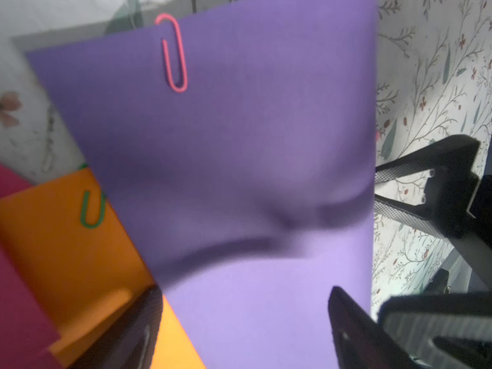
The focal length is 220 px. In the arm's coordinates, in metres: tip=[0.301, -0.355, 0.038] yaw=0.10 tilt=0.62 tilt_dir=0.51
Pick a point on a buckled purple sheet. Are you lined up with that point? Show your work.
Buckled purple sheet: pixel (251, 149)
Where the gripper would land, going straight down: (224, 275)
Offset right in the picture ~ 0.013 m
Offset up in the picture ~ 0.059 m
Picture right, in the arm's axes = (cos(yaw), sin(yaw)) = (cos(0.10), sin(0.10)) = (0.995, 0.100)
Picture up, in the arm's axes = (-sin(yaw), cos(yaw)) = (-0.100, 0.995)
Move = offset right * picture right + offset up * picture up = 0.013 * (0.995, 0.100) + 0.059 * (-0.100, 0.995) = (0.007, 0.060) m
Target = tip + move = (0.301, -0.355) + (0.007, 0.060) = (0.308, -0.295) m
Distance to move = sqrt(0.007**2 + 0.060**2) = 0.060 m
Lined up (within 0.02 m)? 0.060 >= 0.02, so no
